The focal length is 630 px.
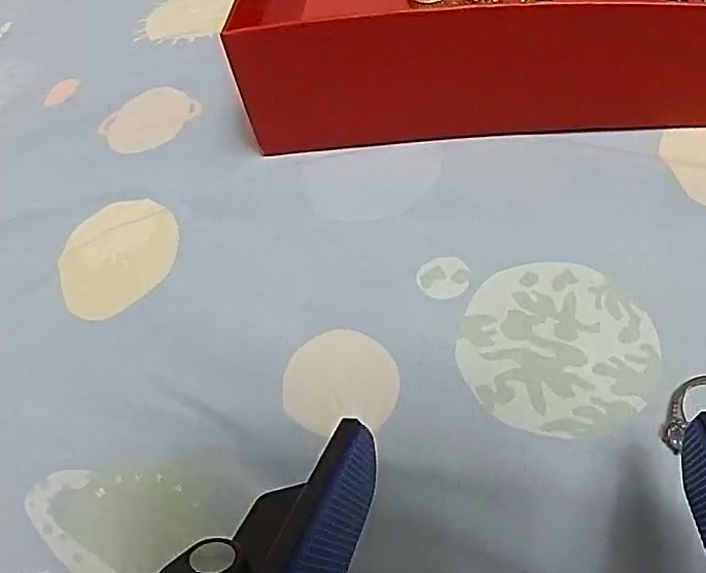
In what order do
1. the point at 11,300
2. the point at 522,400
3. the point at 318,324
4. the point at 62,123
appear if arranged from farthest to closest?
the point at 62,123
the point at 11,300
the point at 318,324
the point at 522,400

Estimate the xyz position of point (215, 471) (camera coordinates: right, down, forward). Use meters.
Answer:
(-0.036, 0.045, 0.151)

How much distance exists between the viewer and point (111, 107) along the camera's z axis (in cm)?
24.3

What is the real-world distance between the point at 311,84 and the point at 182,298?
0.236 ft

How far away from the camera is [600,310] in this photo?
0.509 ft

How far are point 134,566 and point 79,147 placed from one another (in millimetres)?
159

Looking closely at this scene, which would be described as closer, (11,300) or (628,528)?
(628,528)

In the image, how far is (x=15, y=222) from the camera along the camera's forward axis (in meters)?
0.216

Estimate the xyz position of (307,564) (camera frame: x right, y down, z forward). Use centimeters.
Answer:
(-0.8, 4.0, 8.6)

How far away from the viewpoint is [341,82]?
182mm

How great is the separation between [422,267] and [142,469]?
0.093 m

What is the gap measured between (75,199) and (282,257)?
0.298 ft

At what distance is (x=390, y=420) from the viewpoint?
0.150 m

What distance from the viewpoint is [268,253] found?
0.185 meters

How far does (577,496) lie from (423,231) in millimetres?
85

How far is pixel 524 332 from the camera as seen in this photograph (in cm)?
15.6

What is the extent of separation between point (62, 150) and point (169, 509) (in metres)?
0.154

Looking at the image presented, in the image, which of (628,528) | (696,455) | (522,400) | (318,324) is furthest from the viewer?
(318,324)

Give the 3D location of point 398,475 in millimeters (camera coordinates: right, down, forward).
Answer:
(9, 43, 142)

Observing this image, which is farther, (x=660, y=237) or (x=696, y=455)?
(x=660, y=237)

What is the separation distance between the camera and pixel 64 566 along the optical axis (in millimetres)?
143

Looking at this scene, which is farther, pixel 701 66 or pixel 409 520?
pixel 701 66

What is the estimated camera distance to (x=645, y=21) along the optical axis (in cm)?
15.2
